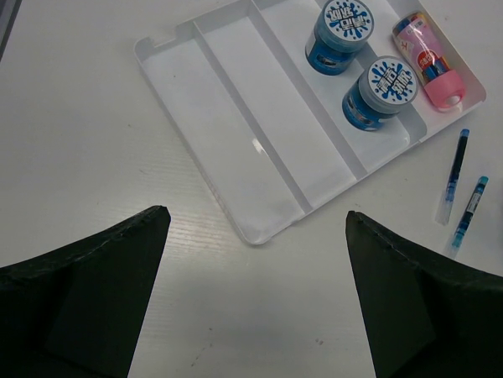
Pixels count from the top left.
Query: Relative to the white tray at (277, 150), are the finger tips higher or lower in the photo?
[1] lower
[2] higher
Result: [1] lower
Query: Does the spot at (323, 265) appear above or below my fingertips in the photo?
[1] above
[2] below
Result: [2] below
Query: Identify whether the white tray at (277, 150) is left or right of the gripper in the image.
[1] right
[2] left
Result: [1] right
